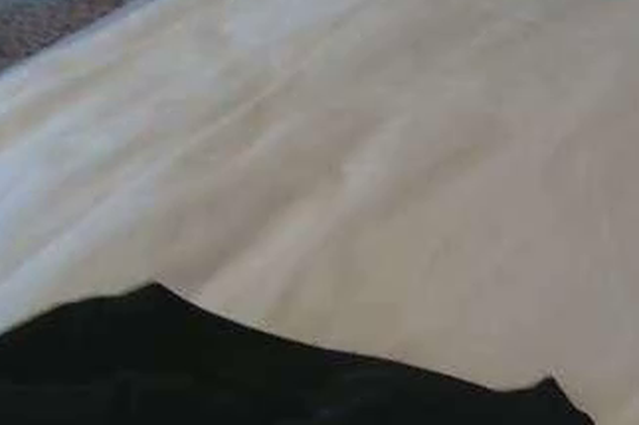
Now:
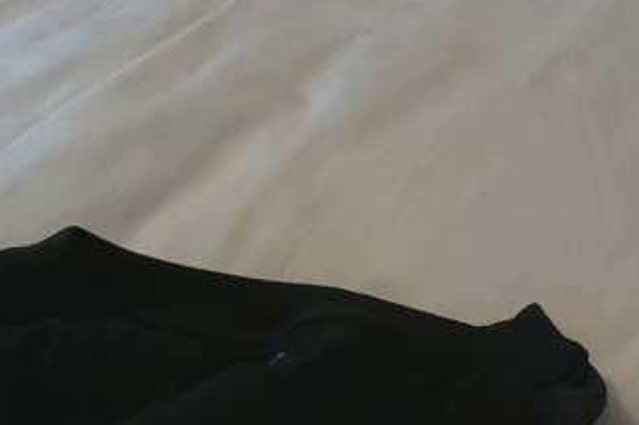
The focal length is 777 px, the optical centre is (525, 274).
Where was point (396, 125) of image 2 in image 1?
[426, 201]
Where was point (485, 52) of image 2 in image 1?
[506, 133]
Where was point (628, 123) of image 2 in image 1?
[632, 202]
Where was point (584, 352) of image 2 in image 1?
[590, 421]
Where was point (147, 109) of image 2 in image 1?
[205, 184]
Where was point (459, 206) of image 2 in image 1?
[480, 277]
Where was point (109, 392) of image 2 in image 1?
out of view
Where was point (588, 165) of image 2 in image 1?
[595, 240]
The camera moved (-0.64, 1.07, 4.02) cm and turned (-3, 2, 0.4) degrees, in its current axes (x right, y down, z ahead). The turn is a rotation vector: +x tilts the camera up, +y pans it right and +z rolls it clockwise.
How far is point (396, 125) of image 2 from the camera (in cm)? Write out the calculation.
Same point in image 1: (426, 201)
Lens distortion: small
With the camera's turn undone = (426, 201) rotated by (3, -2, -0.4) degrees = (397, 160)
Shift in y = 160 - 125 = 35 px
Pixels from centre = 160 - 274 = -114 px
Depth = (focal length * move down - pixels from centre * move ahead) / shift = (777 * 1.07 - (-114) * 4.02) / 35 = (831.39 - (-458.28)) / 35 = 1289.67 / 35 = 36.8 cm
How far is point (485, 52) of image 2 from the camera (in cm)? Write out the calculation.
Same point in image 1: (506, 133)
Lens distortion: small
With the camera's turn undone = (506, 133) rotated by (3, -2, -0.4) degrees = (477, 91)
Shift in y = 91 - 52 = 39 px
Pixels from centre = 91 - 274 = -183 px
Depth = (focal length * move down - pixels from centre * move ahead) / shift = (777 * 1.07 - (-183) * 4.02) / 39 = (831.39 - (-735.66)) / 39 = 1567.05 / 39 = 40.2 cm
